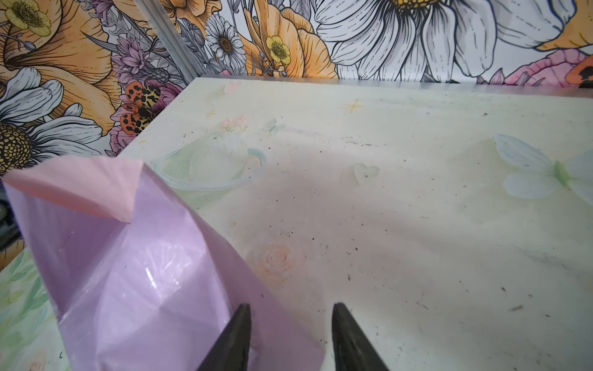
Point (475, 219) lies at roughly 0.215 metres from the camera.
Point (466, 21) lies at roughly 0.278 metres from the camera.
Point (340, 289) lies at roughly 0.220 metres from the camera.
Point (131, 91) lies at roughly 0.572 metres from the camera.
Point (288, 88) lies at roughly 0.450 metres from the camera.
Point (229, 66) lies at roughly 0.594 metres from the camera.
